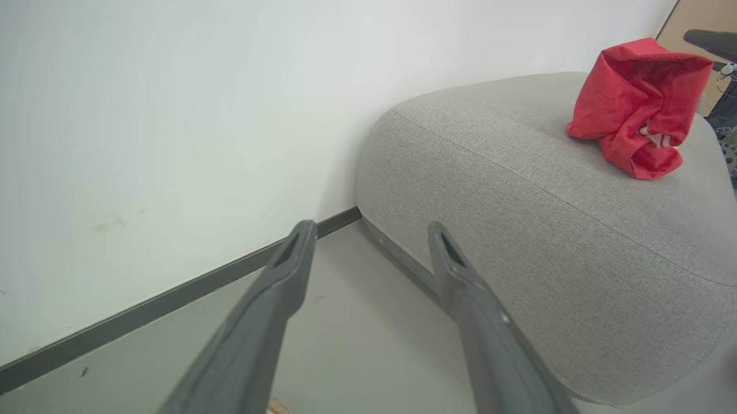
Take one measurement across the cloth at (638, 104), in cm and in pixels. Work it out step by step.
Physical span: about 14.5 cm
Opposite edges: (616, 166), (660, 46)
Span in the image = sqrt((660 - 616)^2 + (166 - 46)^2) = 128 px
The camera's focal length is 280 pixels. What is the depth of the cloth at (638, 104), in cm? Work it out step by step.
Distance = focal length * physical span / span in the image = 280 * 14.5 / 128 = 31.7 cm
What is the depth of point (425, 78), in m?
0.591
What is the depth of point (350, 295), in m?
0.552
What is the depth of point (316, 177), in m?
0.554
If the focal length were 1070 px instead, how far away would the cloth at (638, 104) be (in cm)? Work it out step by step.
Distance = focal length * physical span / span in the image = 1070 * 14.5 / 128 = 121.2 cm
